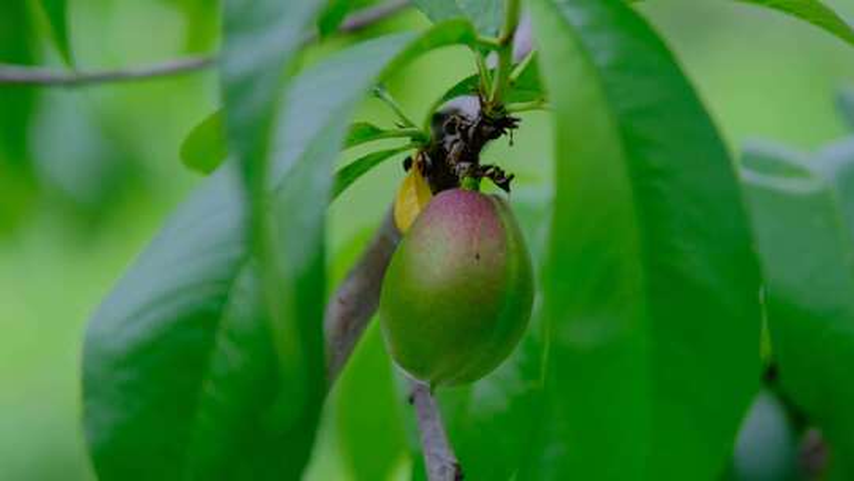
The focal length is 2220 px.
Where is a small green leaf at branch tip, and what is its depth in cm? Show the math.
Location: (362, 168)
Opposite edges: (332, 187), (411, 144)
Apparent span = √((411 − 332)² + (187 − 144)²) = 90 px
True span ≈ 1.8 cm
Depth = focal length × true span ÷ apparent span = 2220 × 1.8 ÷ 90 = 44.4 cm
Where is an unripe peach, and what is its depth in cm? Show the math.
Location: (457, 290)
Opposite edges: (434, 385), (481, 193)
Apparent span = √((481 − 434)² + (385 − 193)²) = 198 px
True span ≈ 3.7 cm
Depth = focal length × true span ÷ apparent span = 2220 × 3.7 ÷ 198 = 41.5 cm
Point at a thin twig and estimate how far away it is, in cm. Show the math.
Location: (358, 298)
Opposite edges: (329, 382), (391, 209)
Apparent span = √((391 − 329)² + (382 − 209)²) = 184 px
True span ≈ 4.2 cm
Depth = focal length × true span ÷ apparent span = 2220 × 4.2 ÷ 184 = 50.7 cm
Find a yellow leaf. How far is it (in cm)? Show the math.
Location: (410, 198)
Opposite edges: (400, 231), (416, 163)
Apparent span = √((416 − 400)² + (231 − 163)²) = 70 px
True span ≈ 1.4 cm
Depth = focal length × true span ÷ apparent span = 2220 × 1.4 ÷ 70 = 44.4 cm
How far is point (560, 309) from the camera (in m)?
0.384
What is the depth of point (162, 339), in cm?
40.3
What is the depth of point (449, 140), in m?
0.450
